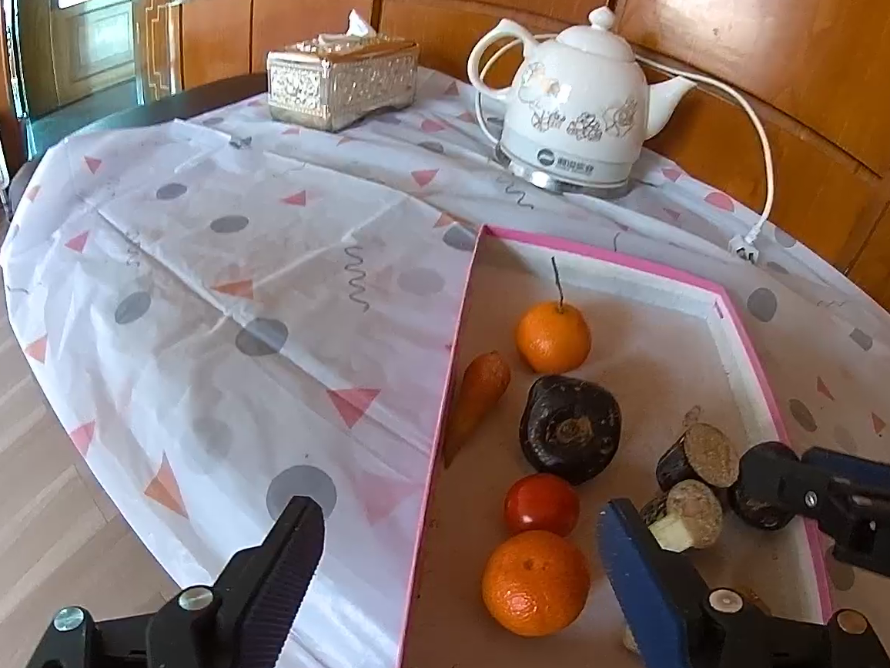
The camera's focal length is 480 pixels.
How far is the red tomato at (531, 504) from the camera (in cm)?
19.3
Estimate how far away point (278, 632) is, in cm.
7.5
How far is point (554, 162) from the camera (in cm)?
42.7
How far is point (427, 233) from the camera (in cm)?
34.2
